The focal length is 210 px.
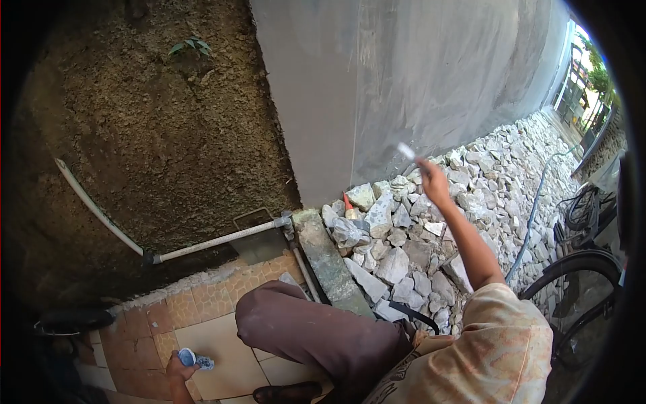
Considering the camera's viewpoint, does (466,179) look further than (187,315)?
Yes

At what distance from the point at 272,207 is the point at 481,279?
64.6 centimetres

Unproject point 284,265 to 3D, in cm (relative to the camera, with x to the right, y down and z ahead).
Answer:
(-14.9, 27.4, 88.3)

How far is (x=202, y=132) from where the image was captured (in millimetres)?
363

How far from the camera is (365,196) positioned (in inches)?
30.64

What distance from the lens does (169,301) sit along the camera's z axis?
772 millimetres

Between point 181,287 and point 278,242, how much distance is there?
57.7cm

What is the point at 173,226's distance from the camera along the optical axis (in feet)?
1.714

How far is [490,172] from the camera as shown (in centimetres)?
88.3

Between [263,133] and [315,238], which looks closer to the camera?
[263,133]

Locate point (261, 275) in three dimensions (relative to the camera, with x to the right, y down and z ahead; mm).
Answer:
(-250, 320, 858)

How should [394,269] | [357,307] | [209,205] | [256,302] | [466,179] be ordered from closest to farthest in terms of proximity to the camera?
[256,302], [209,205], [357,307], [394,269], [466,179]

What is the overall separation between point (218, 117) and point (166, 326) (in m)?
1.039

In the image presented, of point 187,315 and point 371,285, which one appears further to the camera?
point 187,315

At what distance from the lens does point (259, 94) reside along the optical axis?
0.363 metres

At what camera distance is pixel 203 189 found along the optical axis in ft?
1.591

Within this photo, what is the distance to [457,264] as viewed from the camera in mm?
587

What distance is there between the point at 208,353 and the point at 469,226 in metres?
1.080

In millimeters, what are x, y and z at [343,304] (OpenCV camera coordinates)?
(84, 326, 612)

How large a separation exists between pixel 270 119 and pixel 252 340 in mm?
436

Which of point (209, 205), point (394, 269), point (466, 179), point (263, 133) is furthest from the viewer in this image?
point (466, 179)

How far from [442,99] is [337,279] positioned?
2.392 feet

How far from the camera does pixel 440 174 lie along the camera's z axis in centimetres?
50.0
